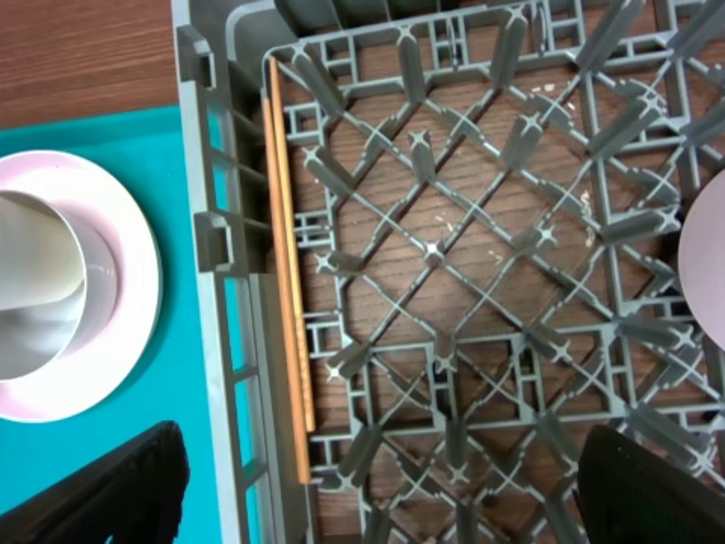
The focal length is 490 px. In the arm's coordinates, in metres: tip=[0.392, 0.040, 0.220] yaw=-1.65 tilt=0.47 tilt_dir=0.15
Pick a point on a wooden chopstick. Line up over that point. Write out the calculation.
Wooden chopstick: pixel (275, 80)
Spot straight below the gripper: (422, 336)
Error right in the picture ≈ -0.094 m
Error up in the picture ≈ 0.163 m
Picture right, in the arm's axes = (cos(yaw), sin(yaw)) = (cos(-1.65), sin(-1.65)) = (-0.079, -0.997)
Picture up, in the arm's axes = (-sin(yaw), cos(yaw)) = (0.997, -0.079)
Move = error right × picture right + error up × picture up = -0.094 × (-0.079, -0.997) + 0.163 × (0.997, -0.079) = (0.170, 0.081) m
Target = tip + move = (0.392, 0.040) + (0.170, 0.081) = (0.562, 0.121) m
Distance to move = √(0.170² + 0.081²) = 0.188 m
Lined up already (within 0.02 m)? 0.188 ≥ 0.02, so no
